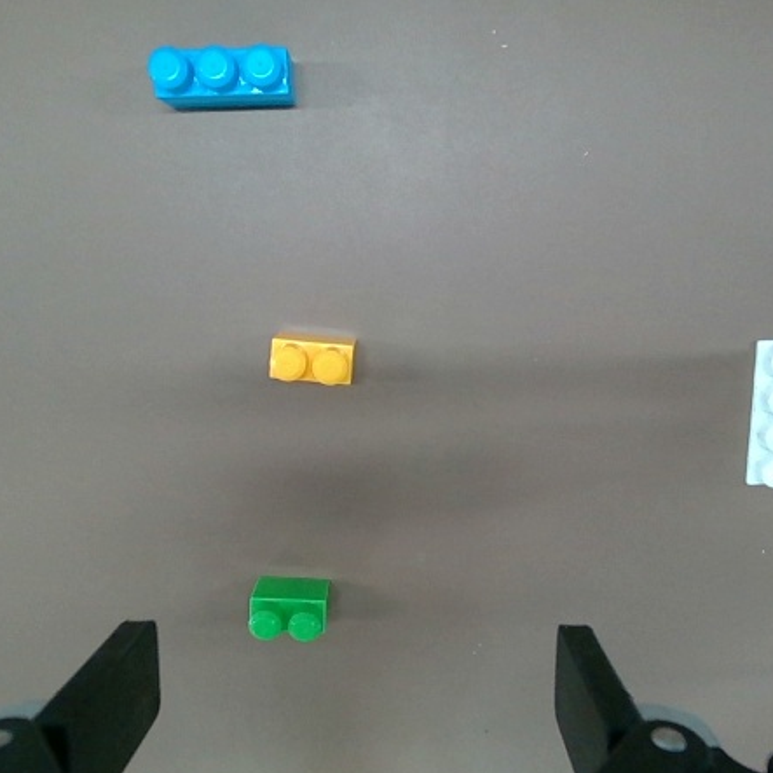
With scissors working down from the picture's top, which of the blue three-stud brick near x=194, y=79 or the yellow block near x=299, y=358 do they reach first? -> the blue three-stud brick
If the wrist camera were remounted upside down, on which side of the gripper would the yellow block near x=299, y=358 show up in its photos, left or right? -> right
